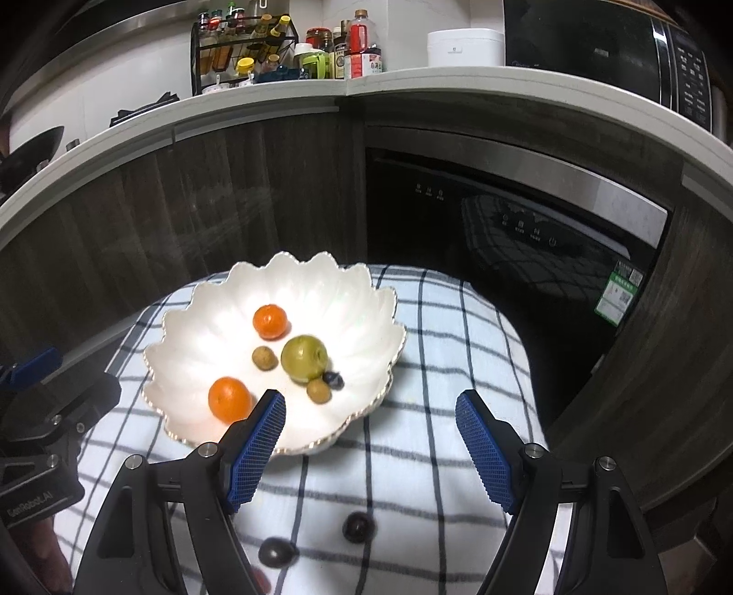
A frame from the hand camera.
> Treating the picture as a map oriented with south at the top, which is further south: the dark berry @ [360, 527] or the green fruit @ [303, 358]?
the green fruit
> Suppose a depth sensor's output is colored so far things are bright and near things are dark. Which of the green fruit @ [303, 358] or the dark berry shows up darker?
the dark berry
